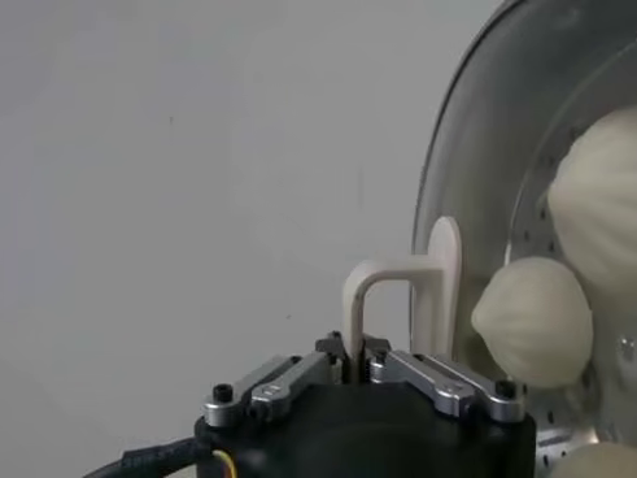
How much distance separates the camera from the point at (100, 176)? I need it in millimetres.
Roughly 494 millimetres
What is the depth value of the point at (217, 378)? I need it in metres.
Roughly 0.518 metres
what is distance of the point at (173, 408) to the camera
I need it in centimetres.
Roughly 52.1 centimetres
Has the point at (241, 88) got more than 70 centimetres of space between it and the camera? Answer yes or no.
No
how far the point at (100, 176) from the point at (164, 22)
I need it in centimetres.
Roughly 18.5 centimetres
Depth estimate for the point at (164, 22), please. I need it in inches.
Roughly 18.4 inches
